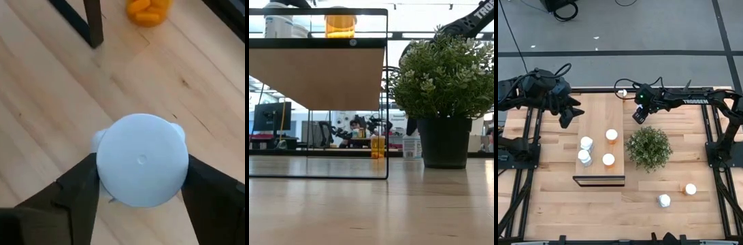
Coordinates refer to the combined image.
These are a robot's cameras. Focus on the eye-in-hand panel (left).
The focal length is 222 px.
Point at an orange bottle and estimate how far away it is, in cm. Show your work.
Pixel: (148, 10)
Edge pixels: (127, 13), (167, 13)
Apparent span = 167 − 127 = 40 px
True span ≈ 3.4 cm
Depth = focal length × true span ÷ apparent span = 222 × 3.4 ÷ 40 = 18.9 cm
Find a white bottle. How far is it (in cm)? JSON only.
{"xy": [141, 160], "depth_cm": 9.7}
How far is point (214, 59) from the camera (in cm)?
19.0
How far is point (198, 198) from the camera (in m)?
0.08
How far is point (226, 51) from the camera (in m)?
0.19
